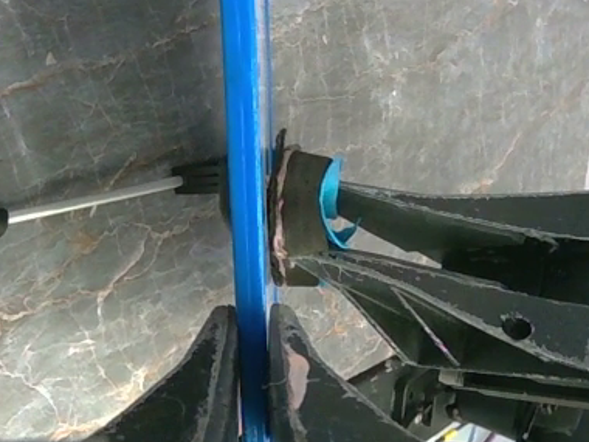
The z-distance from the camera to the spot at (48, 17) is 25 centimeters.
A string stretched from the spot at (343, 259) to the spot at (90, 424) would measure 15 centimeters.
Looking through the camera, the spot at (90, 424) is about 30 centimeters away.
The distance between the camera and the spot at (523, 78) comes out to 58 centimeters.
